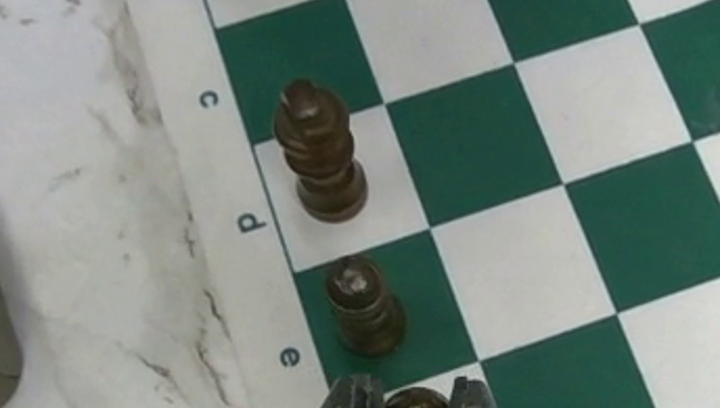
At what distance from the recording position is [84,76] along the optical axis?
0.855 feet

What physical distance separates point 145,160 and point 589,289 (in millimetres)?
122

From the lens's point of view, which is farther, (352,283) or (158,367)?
(158,367)

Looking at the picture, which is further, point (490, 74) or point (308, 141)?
point (490, 74)

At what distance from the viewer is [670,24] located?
0.25 meters

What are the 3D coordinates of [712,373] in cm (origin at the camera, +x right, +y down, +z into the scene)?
(8.8, 4.2, 21.6)

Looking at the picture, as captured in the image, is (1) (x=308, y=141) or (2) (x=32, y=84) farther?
(2) (x=32, y=84)

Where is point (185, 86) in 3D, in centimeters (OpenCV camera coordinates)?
(-4.6, -3.1, 25.6)

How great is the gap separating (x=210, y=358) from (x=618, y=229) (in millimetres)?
109

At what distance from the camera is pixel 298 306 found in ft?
0.76

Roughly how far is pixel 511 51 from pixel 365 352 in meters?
0.09

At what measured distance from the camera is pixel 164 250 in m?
0.24

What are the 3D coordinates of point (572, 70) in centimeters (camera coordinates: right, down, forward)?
(5.8, -3.6, 24.7)

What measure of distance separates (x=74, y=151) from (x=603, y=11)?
0.15 metres

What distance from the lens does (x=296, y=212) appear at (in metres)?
0.24

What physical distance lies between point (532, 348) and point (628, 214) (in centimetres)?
4.4

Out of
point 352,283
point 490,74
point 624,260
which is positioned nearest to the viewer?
point 352,283

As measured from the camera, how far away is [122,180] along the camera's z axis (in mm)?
249

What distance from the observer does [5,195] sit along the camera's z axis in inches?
9.89

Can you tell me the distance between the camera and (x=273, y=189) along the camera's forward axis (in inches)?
9.59

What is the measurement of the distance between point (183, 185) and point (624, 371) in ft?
0.41

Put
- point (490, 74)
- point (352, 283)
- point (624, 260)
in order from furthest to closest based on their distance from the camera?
1. point (490, 74)
2. point (624, 260)
3. point (352, 283)

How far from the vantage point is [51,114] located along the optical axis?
25.8cm
